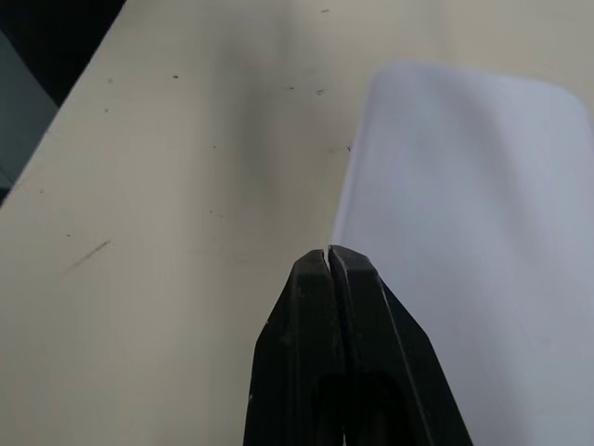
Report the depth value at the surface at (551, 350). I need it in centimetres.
9.7cm
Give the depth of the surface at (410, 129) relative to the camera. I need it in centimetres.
12.9cm
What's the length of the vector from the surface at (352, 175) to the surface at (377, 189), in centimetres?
1.1cm
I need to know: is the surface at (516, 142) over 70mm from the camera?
yes
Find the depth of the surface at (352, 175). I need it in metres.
0.123m
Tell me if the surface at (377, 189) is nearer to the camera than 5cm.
no
